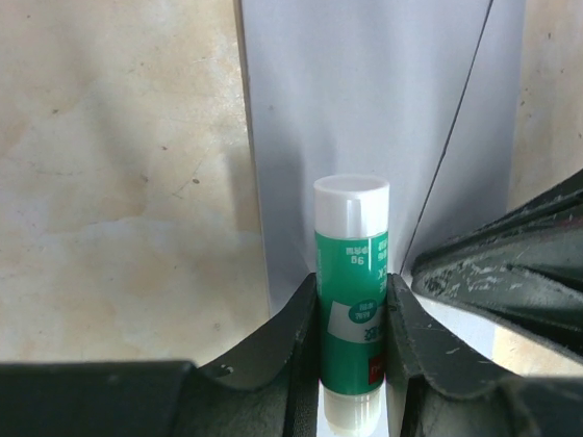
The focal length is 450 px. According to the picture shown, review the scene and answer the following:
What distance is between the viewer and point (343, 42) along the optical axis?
0.442 feet

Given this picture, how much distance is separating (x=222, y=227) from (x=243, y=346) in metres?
0.05

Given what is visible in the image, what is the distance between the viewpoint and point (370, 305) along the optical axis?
4.56 inches

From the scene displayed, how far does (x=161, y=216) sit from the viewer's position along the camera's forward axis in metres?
0.13

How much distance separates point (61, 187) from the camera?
115 mm

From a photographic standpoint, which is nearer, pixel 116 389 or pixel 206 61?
pixel 116 389

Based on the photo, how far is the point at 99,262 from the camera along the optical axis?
0.405ft

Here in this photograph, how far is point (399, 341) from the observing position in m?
0.09

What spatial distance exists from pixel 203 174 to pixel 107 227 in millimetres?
28

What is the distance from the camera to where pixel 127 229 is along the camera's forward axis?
12.4cm

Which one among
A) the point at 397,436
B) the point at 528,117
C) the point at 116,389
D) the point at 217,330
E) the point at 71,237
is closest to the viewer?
the point at 116,389

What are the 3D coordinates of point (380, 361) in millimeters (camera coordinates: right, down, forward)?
(25, 41, 124)

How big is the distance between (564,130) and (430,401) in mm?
183

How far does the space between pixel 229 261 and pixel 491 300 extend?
9.4 cm

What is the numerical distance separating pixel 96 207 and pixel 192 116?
0.03m

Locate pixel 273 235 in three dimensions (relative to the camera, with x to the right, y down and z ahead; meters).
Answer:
(-0.005, 0.005, 0.143)

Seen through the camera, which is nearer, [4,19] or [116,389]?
[116,389]

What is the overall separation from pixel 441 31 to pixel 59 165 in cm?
12.2

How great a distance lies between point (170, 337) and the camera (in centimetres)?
13.8

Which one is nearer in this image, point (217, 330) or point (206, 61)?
point (206, 61)

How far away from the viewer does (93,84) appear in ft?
0.37

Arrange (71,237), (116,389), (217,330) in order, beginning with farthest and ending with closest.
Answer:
(217,330) → (71,237) → (116,389)

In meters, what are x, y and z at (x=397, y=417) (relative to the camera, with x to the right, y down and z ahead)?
(0.024, 0.046, 0.100)
